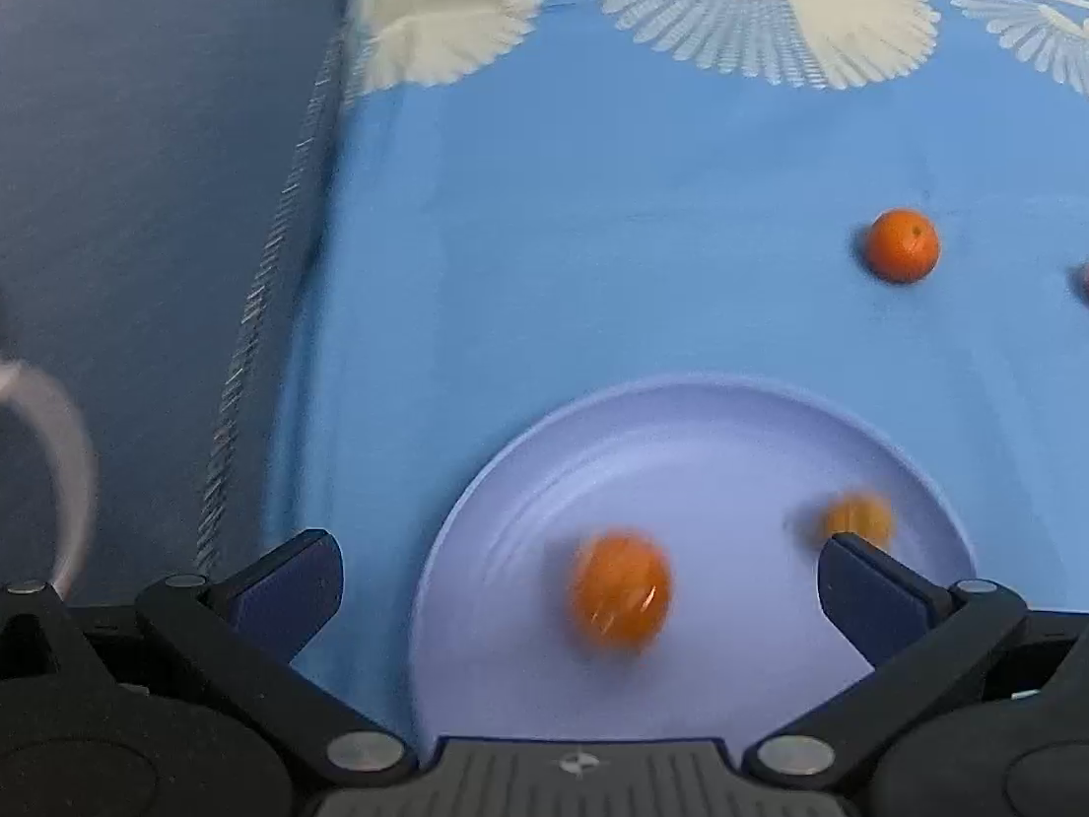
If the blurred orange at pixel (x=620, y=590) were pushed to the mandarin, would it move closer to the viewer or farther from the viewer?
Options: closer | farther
farther
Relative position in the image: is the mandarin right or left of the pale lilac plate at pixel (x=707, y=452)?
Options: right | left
right
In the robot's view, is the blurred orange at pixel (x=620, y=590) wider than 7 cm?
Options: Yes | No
No
